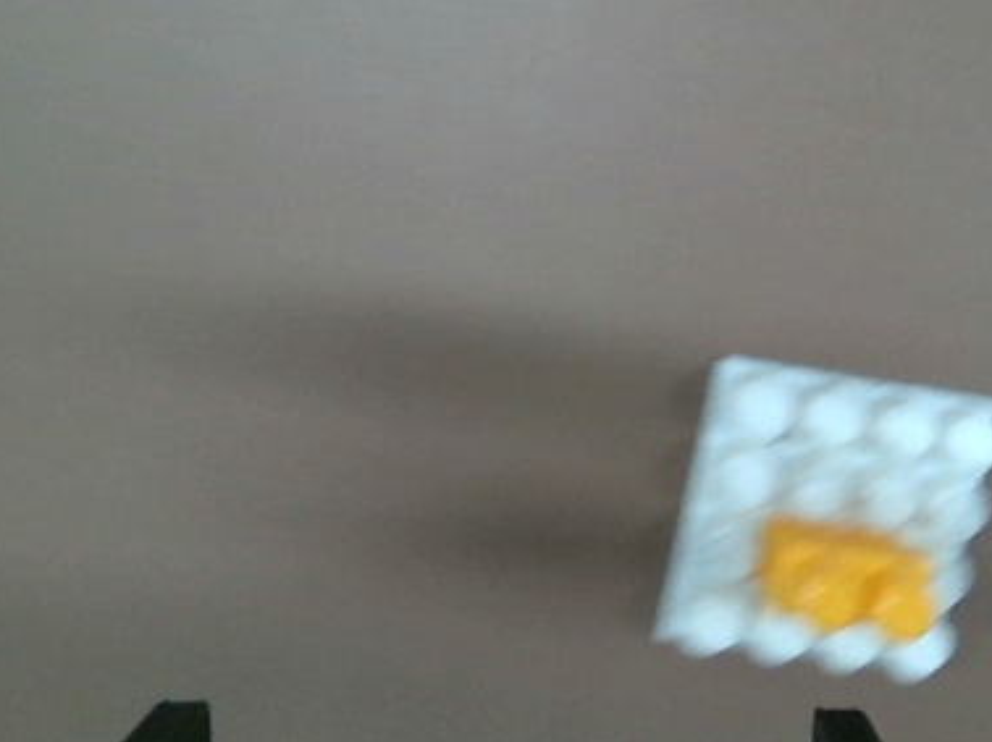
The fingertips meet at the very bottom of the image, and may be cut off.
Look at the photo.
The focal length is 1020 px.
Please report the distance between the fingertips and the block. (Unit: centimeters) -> roughly 28.7 cm
